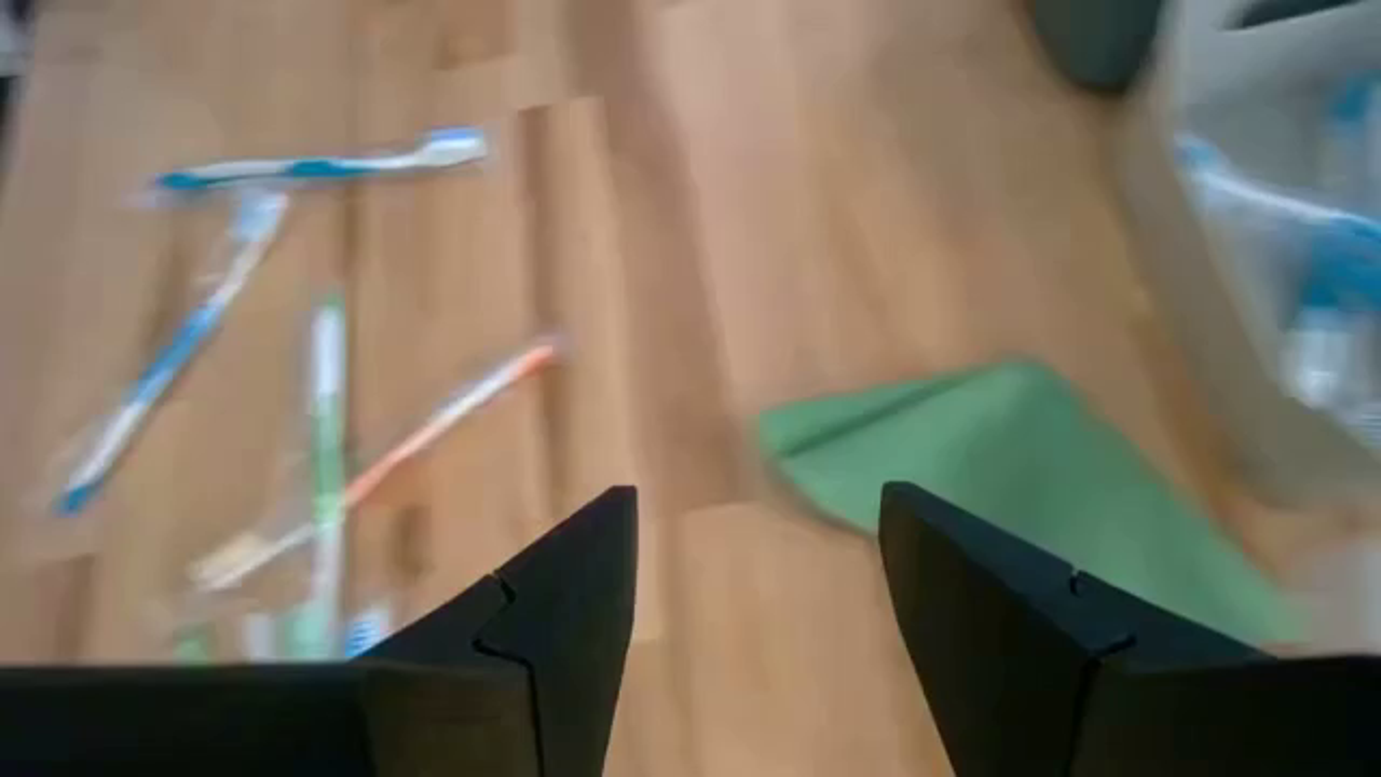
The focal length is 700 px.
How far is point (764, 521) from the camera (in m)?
0.292
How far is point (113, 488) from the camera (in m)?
0.332
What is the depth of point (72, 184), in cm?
39.7
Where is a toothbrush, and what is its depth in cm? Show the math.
Pixel: (262, 208)
Edge pixels: (79, 510), (272, 193)
Span in the image = √((272 − 79)² + (510 − 193)²) = 371 px
Physical span ≈ 18.3 cm
Distance from the camera = focal length × physical span / span in the image = 700 × 18.3 / 371 = 34.5 cm
